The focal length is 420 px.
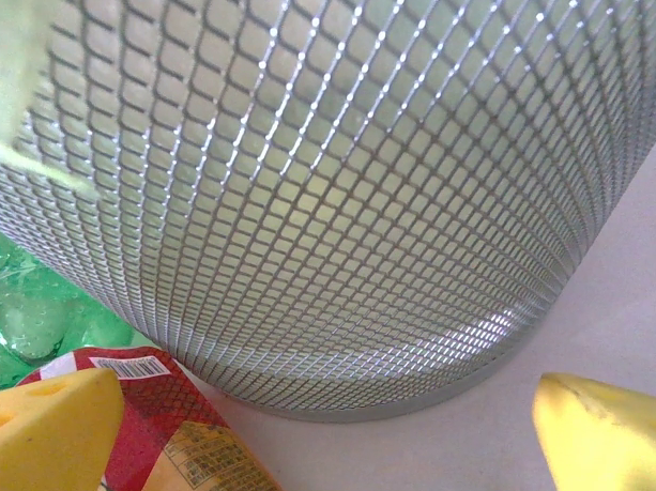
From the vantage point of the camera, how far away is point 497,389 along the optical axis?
155 millimetres

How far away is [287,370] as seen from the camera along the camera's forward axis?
0.379 feet

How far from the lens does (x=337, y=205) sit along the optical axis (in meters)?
0.071

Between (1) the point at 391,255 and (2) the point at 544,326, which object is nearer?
(1) the point at 391,255

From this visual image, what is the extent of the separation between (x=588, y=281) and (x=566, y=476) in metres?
0.113

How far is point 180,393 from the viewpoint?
5.35 inches

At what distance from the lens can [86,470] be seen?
0.082 meters

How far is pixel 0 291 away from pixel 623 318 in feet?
0.799

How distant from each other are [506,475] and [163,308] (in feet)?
0.397

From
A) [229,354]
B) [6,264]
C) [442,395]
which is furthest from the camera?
[6,264]

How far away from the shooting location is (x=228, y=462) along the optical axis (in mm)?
118

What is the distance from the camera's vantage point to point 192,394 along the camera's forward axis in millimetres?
138

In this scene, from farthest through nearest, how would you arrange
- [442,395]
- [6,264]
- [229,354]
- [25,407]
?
1. [6,264]
2. [442,395]
3. [229,354]
4. [25,407]

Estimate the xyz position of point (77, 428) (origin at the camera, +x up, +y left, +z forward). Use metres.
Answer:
(-0.035, 0.048, 0.079)

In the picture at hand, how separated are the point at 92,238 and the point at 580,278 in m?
0.180

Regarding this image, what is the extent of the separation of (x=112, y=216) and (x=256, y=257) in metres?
0.026

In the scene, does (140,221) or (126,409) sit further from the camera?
(126,409)

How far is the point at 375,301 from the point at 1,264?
0.165 meters

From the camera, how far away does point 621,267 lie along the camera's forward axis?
0.176 metres

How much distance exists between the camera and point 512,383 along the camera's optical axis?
0.155 m

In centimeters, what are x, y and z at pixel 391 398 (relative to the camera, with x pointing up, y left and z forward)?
(-5.0, -2.0, 13.7)

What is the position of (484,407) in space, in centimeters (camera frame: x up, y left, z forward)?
(-5.8, -5.6, 15.2)

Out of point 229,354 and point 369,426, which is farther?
point 369,426
